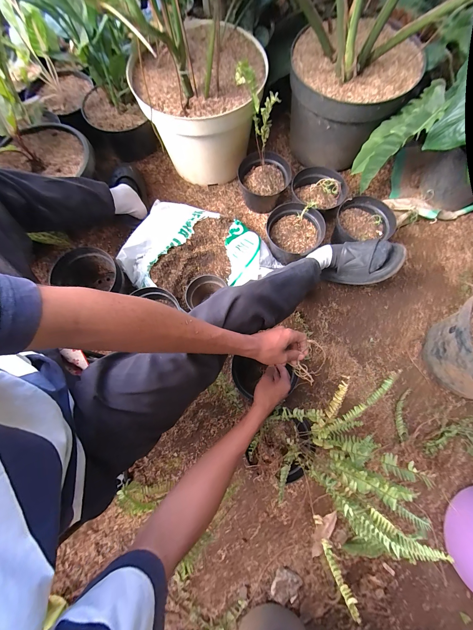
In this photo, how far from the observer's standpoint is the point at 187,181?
2.928ft

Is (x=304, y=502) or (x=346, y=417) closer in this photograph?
(x=346, y=417)

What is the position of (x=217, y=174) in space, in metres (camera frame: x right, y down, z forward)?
(-0.067, -0.499, 0.840)

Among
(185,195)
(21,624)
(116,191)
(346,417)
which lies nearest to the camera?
(21,624)

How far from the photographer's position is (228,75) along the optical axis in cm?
67.1

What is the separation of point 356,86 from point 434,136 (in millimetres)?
254

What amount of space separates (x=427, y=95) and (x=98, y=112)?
101.6cm

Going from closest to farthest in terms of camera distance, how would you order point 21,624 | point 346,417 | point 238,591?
point 21,624 < point 346,417 < point 238,591

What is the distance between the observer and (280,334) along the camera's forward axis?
0.442 m

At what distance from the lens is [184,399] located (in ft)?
1.274

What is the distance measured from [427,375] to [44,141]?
1370 mm

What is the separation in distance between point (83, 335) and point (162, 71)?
2.818 feet

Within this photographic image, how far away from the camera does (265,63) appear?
0.659m

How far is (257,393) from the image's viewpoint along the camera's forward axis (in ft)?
1.692

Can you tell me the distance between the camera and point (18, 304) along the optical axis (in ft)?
0.652

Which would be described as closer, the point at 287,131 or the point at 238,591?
the point at 238,591

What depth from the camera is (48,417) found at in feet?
0.933

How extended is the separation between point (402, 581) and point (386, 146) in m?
1.158

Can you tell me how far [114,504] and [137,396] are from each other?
497 millimetres

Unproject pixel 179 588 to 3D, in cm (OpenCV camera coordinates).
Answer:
(-14.1, 67.8, 58.5)

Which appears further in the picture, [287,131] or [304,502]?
[287,131]

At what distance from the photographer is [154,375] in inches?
15.00

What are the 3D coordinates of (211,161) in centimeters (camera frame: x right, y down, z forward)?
(-8.3, -50.3, 77.4)
